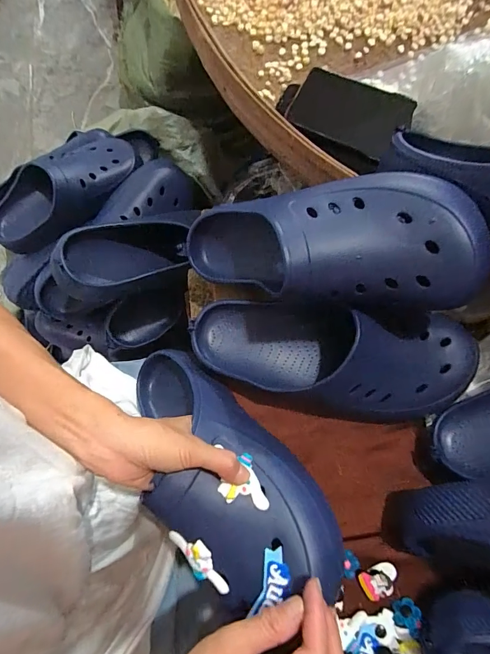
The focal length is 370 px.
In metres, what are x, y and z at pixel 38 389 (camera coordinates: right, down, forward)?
(-0.171, 0.052, 0.309)

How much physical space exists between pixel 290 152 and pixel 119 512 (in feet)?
1.359

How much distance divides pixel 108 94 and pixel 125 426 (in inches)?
66.09

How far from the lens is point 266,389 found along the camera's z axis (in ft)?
1.232

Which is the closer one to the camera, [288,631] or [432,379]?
[288,631]

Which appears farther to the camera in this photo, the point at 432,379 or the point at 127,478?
the point at 432,379

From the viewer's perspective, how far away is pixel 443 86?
0.342 metres

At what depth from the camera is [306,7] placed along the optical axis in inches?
20.59

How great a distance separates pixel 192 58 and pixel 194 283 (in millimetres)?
764

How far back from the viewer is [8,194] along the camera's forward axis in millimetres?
615

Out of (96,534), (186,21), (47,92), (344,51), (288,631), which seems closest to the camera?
(288,631)

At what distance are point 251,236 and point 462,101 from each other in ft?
0.768

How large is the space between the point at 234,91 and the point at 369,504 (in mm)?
478

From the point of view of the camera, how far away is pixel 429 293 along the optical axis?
30.5cm

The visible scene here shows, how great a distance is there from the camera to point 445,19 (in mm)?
512

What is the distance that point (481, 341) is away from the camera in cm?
42.1

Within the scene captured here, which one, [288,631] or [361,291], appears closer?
[288,631]

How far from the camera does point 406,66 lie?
50.3 cm

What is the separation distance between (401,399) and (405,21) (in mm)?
516

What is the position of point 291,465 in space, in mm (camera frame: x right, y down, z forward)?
(43, 128, 341)

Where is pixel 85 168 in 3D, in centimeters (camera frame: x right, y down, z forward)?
(-25.2, -25.1, 59.4)

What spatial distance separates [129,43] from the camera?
3.966 feet

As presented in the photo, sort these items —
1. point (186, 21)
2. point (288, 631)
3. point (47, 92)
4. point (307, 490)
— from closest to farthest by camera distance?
point (288, 631) < point (307, 490) < point (186, 21) < point (47, 92)
